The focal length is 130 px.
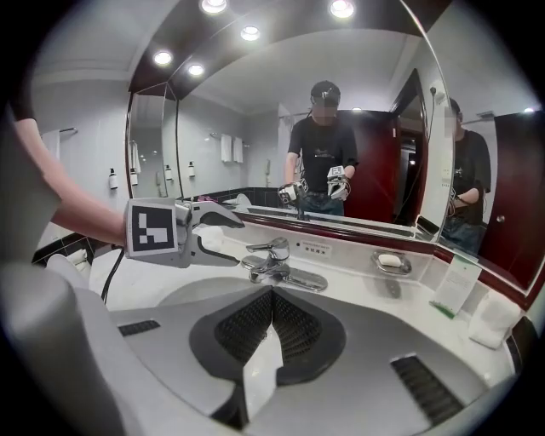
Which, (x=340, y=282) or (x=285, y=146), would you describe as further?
(x=285, y=146)

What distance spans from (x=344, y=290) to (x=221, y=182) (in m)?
1.708

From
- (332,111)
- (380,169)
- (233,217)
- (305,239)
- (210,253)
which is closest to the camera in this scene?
(210,253)

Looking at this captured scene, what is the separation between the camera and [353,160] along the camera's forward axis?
29.70 inches

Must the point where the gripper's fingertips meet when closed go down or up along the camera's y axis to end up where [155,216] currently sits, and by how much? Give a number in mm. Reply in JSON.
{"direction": "up", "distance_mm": 58}

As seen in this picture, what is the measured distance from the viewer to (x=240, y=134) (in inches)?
64.43

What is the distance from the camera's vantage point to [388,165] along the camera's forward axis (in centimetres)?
108.1

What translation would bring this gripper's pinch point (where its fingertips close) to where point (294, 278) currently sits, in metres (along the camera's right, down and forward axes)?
(0.062, 0.105, 0.223)

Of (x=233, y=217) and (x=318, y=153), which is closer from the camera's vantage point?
(x=233, y=217)

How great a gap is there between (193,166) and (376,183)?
2.021m

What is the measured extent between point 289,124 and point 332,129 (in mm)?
1141

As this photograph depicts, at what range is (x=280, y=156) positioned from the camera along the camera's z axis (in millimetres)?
1754

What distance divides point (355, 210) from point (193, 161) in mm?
1919

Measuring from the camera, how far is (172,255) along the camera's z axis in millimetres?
135

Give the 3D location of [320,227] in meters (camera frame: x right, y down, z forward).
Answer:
(0.135, 0.021, 0.358)

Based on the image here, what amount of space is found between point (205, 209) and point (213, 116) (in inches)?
68.52

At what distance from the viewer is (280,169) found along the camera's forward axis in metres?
1.801

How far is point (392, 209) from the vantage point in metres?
1.216

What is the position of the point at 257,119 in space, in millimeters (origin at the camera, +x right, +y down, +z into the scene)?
(-241, -1502, 1619)

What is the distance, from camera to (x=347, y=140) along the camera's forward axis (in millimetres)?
749

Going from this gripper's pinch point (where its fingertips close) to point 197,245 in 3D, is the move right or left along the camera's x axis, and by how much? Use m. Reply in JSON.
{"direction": "left", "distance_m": 0.116}

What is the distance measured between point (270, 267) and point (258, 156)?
6.135 ft

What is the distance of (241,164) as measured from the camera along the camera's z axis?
5.896 feet

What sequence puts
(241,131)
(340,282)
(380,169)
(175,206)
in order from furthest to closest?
(241,131) > (380,169) > (340,282) > (175,206)

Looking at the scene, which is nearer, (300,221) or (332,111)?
(300,221)

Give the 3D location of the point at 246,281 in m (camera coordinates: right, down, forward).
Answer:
(-0.075, 0.168, 0.331)

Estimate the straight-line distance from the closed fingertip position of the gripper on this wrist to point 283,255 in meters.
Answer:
0.209
